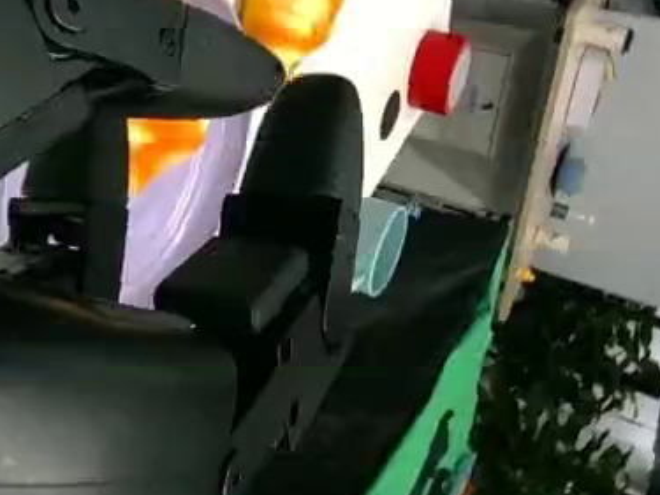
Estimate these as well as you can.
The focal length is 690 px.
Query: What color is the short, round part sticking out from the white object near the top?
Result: Red
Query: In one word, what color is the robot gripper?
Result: Black
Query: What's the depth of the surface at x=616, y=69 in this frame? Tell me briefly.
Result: About 2.18 m.
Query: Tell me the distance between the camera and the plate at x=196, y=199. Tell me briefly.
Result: 0.42 m.
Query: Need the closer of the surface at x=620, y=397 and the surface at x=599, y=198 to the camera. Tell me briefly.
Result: Should be the surface at x=599, y=198.
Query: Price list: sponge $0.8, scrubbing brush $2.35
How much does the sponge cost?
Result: $0.8
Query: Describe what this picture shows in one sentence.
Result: A black gripper is in front of a pale purple dish with something orange, near a white object with a red round part and a light blue cup-like item, with dark and green material and leafy plants beyond.
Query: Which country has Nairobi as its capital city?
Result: Nairobi is the capital of Kenya.
